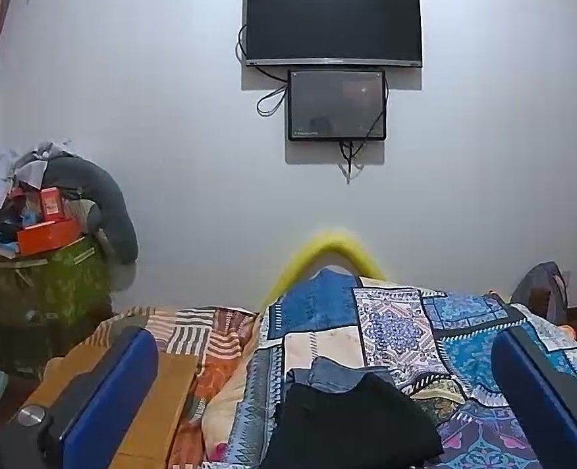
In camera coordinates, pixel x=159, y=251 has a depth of 1.77 metres.
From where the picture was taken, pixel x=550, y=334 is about 0.74 metres away.
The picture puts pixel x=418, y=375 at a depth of 0.71 metres.
